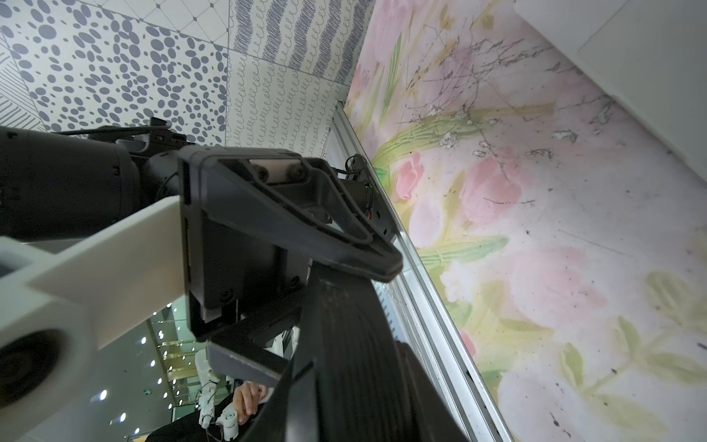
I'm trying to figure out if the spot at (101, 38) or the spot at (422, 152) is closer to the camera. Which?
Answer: The closer one is the spot at (422, 152).
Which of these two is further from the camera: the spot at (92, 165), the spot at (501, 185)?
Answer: the spot at (501, 185)
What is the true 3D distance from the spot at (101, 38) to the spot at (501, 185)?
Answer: Best guess: 27 inches.
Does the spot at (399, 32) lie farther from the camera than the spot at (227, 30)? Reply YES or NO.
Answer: NO.
